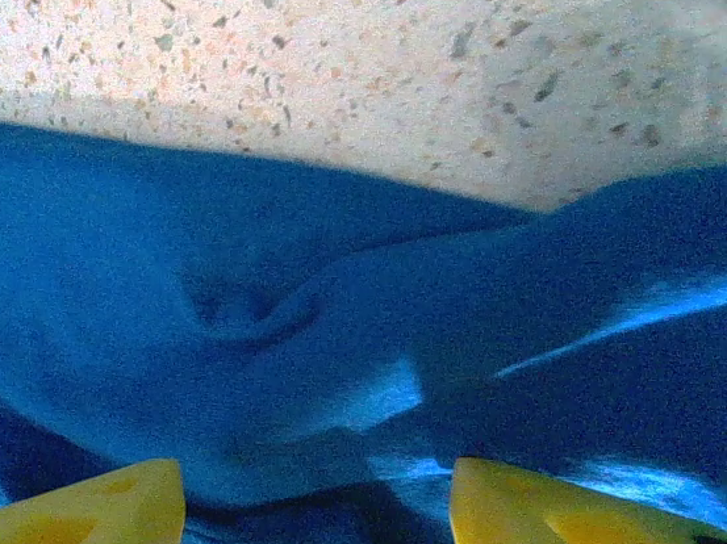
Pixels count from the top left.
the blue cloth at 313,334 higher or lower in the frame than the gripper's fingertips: higher
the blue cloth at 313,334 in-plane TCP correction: left: 0.0 cm / up: 1.6 cm
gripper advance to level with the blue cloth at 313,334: 2.6 cm
